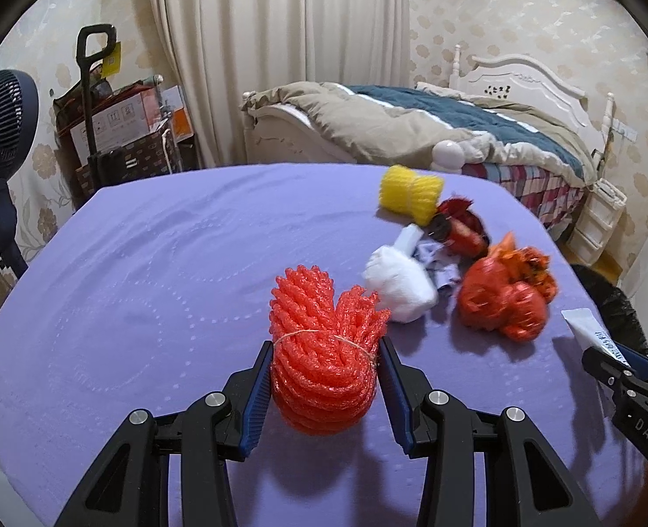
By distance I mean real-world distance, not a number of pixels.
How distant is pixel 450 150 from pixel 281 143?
0.901m

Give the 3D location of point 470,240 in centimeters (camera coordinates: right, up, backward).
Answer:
(11.8, 2.0, -19.3)

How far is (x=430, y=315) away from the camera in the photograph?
17.9 cm

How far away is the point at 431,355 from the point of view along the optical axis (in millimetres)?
154

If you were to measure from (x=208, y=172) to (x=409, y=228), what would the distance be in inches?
13.16

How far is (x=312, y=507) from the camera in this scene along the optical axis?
3.49 inches

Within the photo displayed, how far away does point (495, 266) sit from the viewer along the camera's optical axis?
0.516ft

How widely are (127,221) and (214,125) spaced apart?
65.01 inches

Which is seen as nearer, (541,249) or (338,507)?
(338,507)

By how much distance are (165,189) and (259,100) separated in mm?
1023

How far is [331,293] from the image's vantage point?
0.119m

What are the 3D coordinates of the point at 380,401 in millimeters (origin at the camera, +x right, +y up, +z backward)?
(32, -77, -134)

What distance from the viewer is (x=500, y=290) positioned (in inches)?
5.92

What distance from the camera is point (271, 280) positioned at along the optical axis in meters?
0.208

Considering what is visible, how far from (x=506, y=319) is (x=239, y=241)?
0.236 metres

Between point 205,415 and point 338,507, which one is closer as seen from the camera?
point 205,415

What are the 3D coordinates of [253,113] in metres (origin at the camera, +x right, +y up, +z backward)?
(-0.366, 0.792, -1.222)

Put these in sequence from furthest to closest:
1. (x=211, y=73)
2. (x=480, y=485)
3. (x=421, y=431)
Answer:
(x=211, y=73) → (x=480, y=485) → (x=421, y=431)

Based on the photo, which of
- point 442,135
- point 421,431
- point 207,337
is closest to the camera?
point 421,431

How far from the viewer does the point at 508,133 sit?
643mm

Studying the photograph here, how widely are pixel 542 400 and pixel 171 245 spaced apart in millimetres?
347

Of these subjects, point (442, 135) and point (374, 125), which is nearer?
point (442, 135)

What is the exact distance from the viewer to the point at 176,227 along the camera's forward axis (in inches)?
10.66
